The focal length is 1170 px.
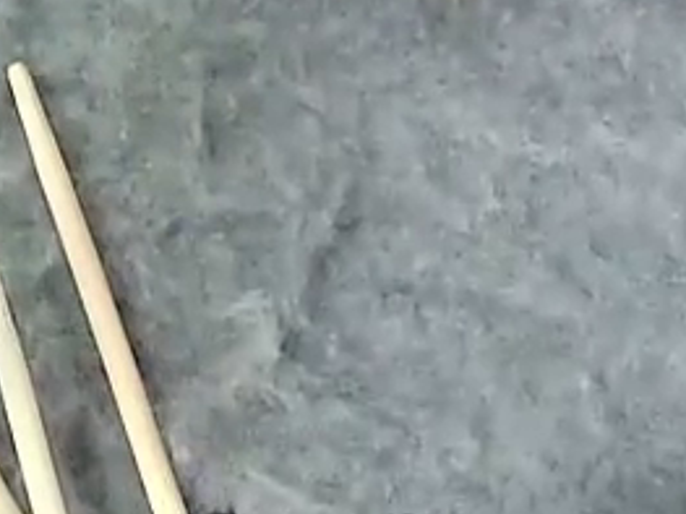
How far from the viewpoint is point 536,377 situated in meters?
0.22

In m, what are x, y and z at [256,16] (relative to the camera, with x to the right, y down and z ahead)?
(-0.018, -0.051, 0.257)

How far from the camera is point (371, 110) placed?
0.25 metres

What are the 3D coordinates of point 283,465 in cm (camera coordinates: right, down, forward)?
(-1.1, 3.9, 21.7)

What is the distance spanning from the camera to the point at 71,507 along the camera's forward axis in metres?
0.22

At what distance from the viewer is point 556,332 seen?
225mm

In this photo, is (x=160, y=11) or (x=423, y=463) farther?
(x=160, y=11)

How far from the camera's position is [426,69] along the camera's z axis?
0.820ft

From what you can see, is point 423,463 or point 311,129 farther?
point 311,129

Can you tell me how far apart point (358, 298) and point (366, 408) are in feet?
0.07

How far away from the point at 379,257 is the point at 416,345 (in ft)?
0.07

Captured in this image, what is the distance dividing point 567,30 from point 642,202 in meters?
0.04

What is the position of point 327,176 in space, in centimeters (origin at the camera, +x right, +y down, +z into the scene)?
(-0.3, -1.6, 24.0)

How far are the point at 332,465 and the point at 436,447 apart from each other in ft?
0.07

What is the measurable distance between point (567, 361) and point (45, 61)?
126 mm

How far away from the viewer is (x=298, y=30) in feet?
0.84

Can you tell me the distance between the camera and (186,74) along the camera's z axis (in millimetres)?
252

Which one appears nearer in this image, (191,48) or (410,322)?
(410,322)

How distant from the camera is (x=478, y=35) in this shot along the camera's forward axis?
0.829ft

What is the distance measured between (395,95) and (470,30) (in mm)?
22

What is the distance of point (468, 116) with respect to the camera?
0.24 metres
